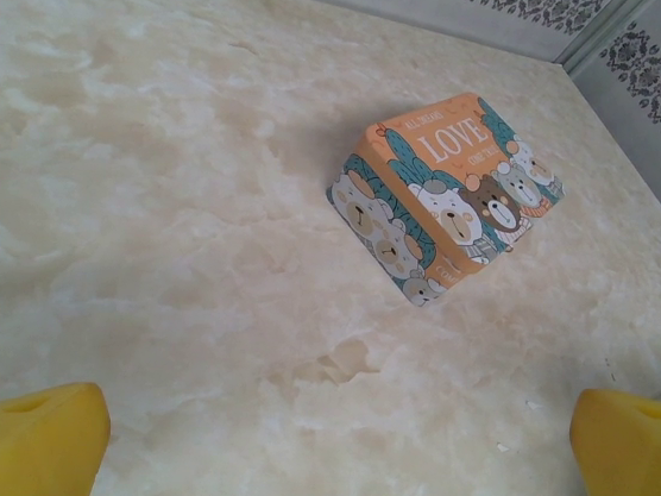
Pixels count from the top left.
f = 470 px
Input: If I'm looking through this camera, how far away is the tin near (445, 195)?
A) 48.1 cm
B) 15.8 cm
C) 33.1 cm
D) 22.8 cm
Output: C)
Input: Determine whether the point at (351, 309) is positioned at a distance of less than 80 cm from the camera.
A) No
B) Yes
Output: B)
Input: The point at (186, 299) vs the point at (203, 447): how much deeper into the scene is the first?
A) 1.8 cm
B) 3.9 cm
Output: B)
Input: Please give distance of the point at (351, 309) from the tin near (445, 195).
A) 40.1 cm
B) 16.4 cm
C) 10.5 cm
D) 25.7 cm
Output: C)
Input: How far apart, point to point, are the point at (566, 440) and the point at (29, 74)?
A) 23.2 cm
B) 47.7 cm
Output: B)
Input: How far from the camera would you say the point at (29, 74) is?
A) 64.3 cm
B) 32.4 cm
Output: B)
Input: Looking at this photo, is the point at (566, 440) or the point at (36, 262) farther from where the picture was taken?
A) the point at (566, 440)
B) the point at (36, 262)
Output: A)
